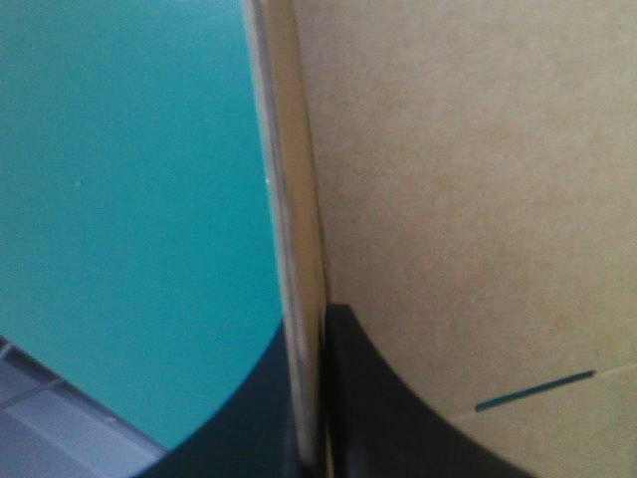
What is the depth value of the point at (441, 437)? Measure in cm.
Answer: Approximately 6.7 centimetres.
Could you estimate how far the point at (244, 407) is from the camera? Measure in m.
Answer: Approximately 0.076 metres.
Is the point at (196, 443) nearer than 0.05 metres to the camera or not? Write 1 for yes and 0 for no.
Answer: 0
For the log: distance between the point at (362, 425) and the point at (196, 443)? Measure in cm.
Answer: Approximately 2.3 centimetres.
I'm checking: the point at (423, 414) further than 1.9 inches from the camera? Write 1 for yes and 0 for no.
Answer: 1
